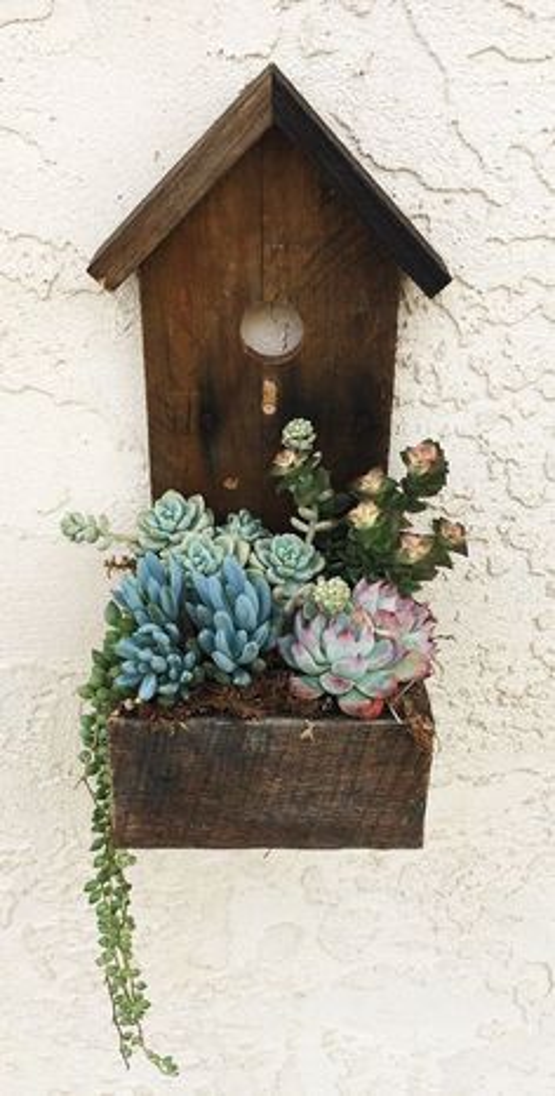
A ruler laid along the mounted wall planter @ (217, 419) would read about 41.6 centimeters.
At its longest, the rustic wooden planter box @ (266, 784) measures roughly 16.7 centimeters.
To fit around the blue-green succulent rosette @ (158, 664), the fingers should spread 4.5 centimeters.
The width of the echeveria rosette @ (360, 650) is 7.8 centimeters.
